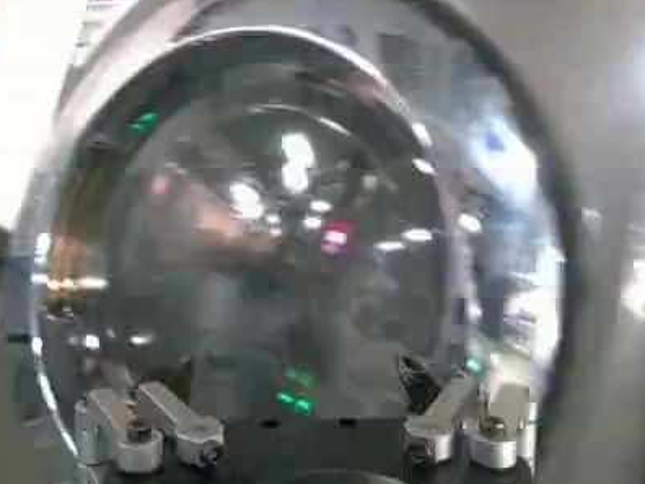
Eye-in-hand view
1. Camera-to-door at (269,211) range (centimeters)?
53.0 cm
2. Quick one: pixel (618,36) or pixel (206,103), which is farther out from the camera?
Pixel (206,103)
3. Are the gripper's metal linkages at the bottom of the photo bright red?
No, they're silver-grey.
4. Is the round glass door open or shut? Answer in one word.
Shut
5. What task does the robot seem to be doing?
Approaching a washer or dryer door
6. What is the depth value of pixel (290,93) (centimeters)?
52.8 cm
